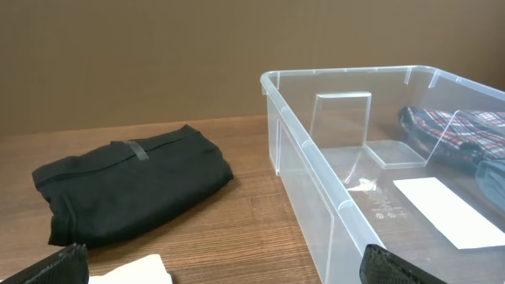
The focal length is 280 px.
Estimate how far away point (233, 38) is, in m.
0.54
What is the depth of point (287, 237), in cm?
32.7
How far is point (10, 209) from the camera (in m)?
0.39
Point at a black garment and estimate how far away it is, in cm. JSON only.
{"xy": [114, 191], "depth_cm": 34.5}
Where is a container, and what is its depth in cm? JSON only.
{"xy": [374, 126], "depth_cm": 49.0}
